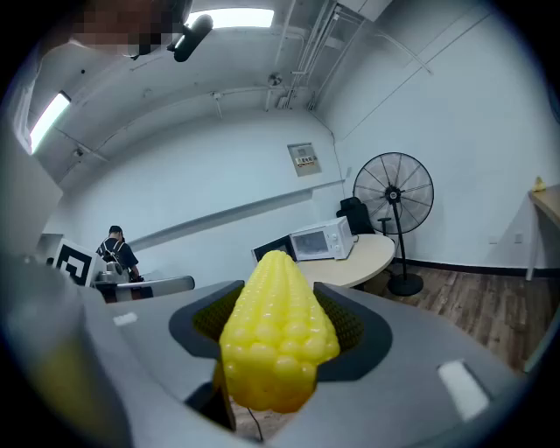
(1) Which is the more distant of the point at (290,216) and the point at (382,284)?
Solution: point at (290,216)
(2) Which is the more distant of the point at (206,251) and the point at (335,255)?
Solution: point at (206,251)
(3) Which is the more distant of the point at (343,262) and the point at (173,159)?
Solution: point at (173,159)
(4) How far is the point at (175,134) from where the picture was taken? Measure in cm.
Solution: 152
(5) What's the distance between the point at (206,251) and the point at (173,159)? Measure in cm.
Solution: 142
